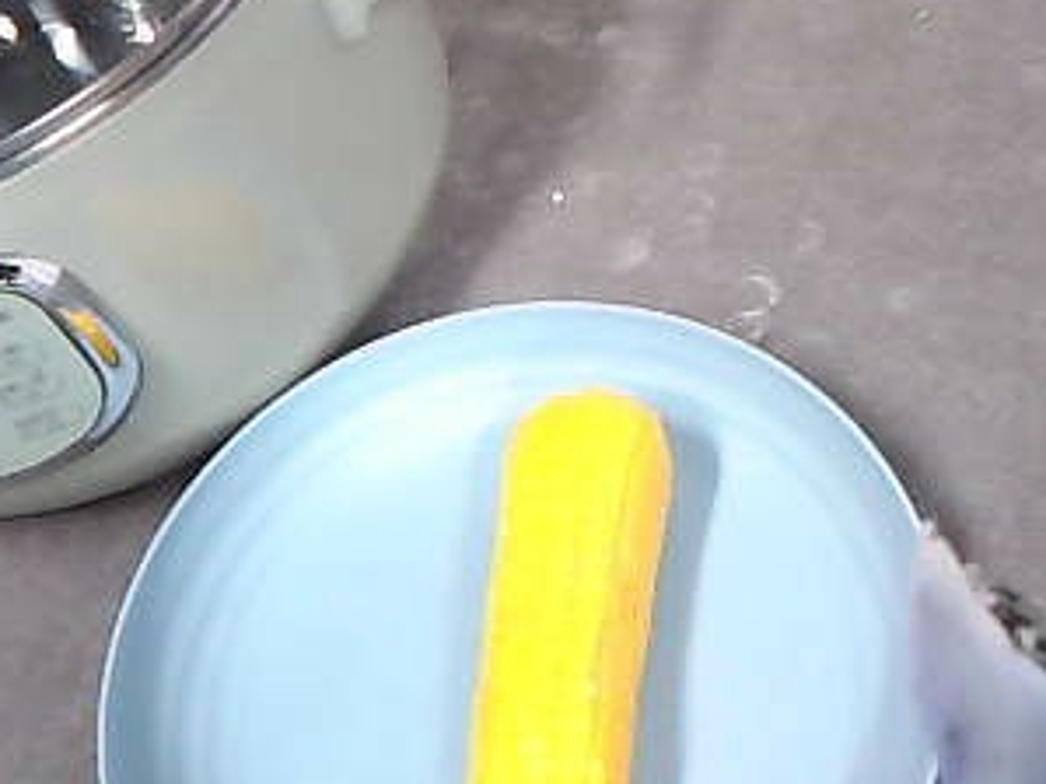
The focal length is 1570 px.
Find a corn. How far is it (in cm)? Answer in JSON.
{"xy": [585, 460], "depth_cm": 37.2}
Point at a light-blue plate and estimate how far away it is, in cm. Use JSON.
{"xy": [299, 628], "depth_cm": 40.8}
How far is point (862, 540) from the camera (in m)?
0.370
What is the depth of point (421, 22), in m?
0.446
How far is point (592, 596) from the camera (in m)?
0.350
